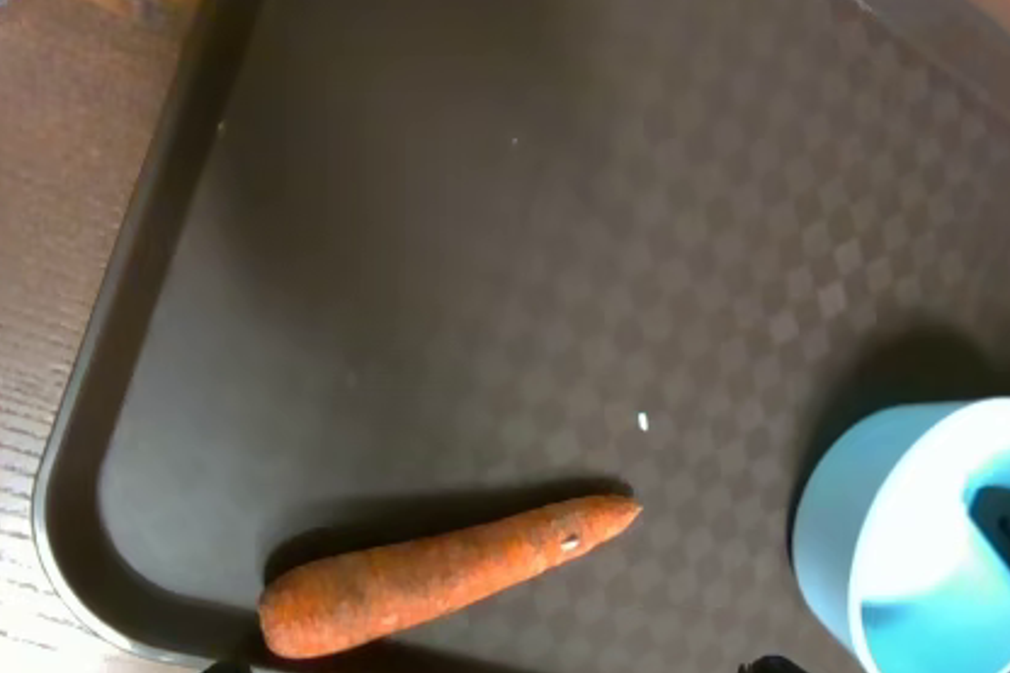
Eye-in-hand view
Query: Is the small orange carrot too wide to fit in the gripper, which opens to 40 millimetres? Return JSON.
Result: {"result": false}
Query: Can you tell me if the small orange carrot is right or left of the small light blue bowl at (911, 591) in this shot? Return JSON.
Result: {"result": "left"}
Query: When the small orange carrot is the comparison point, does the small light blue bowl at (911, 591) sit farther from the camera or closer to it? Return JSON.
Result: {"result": "farther"}
